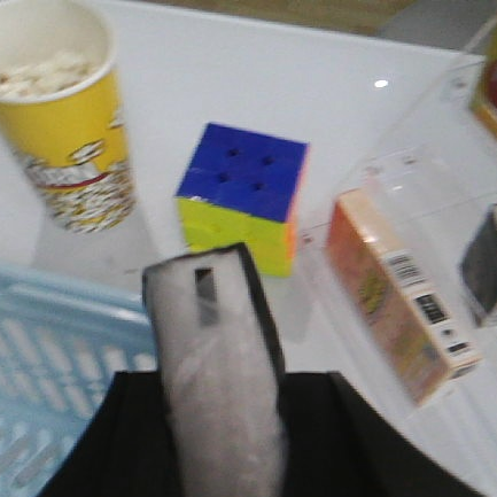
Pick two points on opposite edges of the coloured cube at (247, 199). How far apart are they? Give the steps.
True size ≈ 8.9 cm
Edge pixels: (180, 185), (294, 210)
Size in the image = √((294 - 180)² + (210 - 185)²) = 117 px
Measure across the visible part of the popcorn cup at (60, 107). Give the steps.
True size ≈ 9.2 cm
Edge pixels: (10, 142), (115, 70)
Size in the image = √((115 - 10)² + (142 - 70)²) = 127 px
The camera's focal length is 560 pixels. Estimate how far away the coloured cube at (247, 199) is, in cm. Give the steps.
Depth = focal length × true size / size in the image = 560 × 8.9 / 117 = 42.6 cm
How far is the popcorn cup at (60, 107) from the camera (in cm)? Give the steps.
Depth = focal length × true size / size in the image = 560 × 9.2 / 127 = 40.6 cm
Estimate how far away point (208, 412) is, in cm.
9.8
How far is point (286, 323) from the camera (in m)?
0.470
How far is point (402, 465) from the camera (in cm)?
8.3
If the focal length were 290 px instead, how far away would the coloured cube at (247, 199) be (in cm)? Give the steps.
Depth = focal length × true size / size in the image = 290 × 8.9 / 117 = 22.1 cm
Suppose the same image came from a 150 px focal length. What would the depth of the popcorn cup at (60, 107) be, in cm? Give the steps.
Depth = focal length × true size / size in the image = 150 × 9.2 / 127 = 10.9 cm
